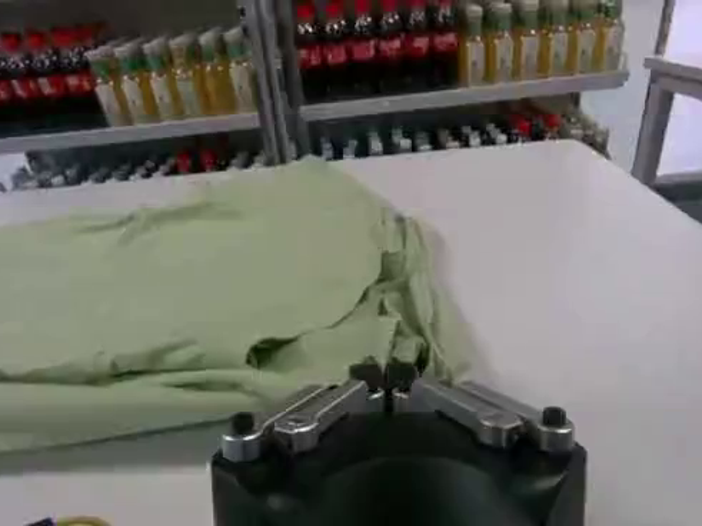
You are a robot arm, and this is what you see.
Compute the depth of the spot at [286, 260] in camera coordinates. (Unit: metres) roughly 0.396m
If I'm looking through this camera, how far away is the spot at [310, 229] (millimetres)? roughly 443mm
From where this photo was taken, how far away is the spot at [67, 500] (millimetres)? roughly 222mm
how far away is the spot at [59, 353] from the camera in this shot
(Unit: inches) roughly 12.4in
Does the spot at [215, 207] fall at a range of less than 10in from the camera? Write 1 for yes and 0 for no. 0
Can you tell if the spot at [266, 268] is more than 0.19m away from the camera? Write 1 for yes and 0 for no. 1
